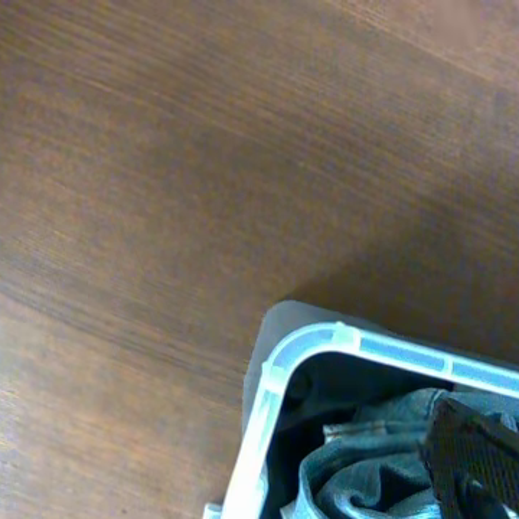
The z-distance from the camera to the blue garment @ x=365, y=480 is 20 centimeters.
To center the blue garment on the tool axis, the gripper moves 7 centimeters right and 10 centimeters down.
